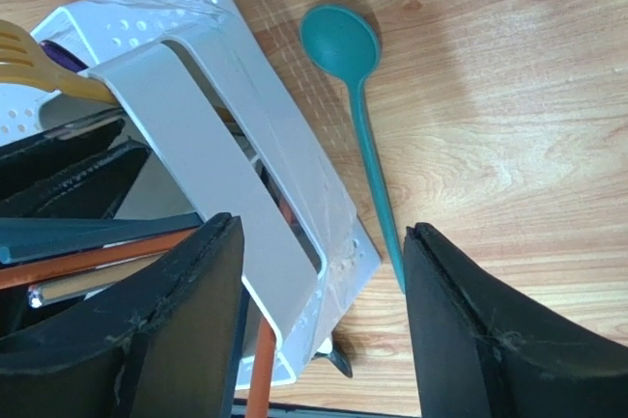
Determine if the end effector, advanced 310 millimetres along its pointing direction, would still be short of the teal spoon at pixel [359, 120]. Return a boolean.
false
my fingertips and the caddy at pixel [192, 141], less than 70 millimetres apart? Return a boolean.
false
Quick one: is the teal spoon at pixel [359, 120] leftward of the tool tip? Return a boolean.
false
